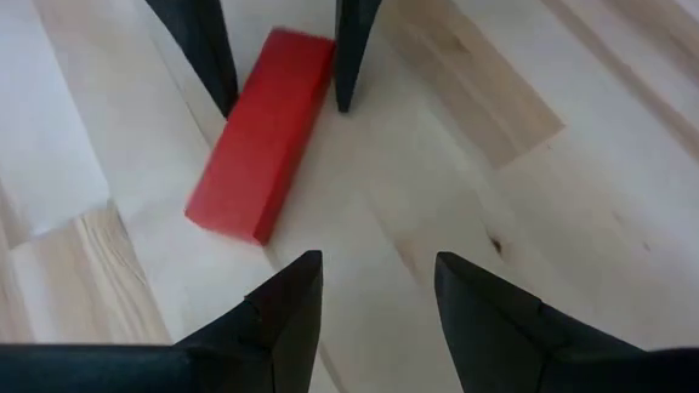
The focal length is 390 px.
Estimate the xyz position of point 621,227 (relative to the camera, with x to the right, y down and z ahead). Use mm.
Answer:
(105, 12, 152)

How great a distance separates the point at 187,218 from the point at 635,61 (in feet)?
0.68

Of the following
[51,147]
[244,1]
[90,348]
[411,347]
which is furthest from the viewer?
[244,1]

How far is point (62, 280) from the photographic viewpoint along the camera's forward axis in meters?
0.15

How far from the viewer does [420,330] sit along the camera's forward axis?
0.14 m

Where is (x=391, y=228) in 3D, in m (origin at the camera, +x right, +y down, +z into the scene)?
(0.016, 0.012, 0.153)

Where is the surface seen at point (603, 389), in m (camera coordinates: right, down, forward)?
(0.030, 0.023, 0.046)

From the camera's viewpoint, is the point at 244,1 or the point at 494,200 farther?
the point at 244,1

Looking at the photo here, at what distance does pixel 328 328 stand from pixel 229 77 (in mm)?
104

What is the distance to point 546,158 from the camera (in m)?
0.16

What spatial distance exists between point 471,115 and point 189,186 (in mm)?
122

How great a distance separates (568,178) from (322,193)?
0.10 metres

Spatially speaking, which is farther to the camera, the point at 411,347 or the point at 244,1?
the point at 244,1

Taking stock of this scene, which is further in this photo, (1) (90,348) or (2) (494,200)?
(2) (494,200)

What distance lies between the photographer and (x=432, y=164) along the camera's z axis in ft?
0.53

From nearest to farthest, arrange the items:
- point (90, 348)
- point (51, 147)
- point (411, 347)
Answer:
point (90, 348) < point (411, 347) < point (51, 147)

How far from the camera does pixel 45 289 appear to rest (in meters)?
0.15

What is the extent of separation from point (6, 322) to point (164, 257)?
0.06 metres

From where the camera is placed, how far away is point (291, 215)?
0.15m

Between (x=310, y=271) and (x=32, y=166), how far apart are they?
0.15m

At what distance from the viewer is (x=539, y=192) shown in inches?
6.18

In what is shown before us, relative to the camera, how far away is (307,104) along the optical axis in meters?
0.16

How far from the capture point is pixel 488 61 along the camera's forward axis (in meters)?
0.18
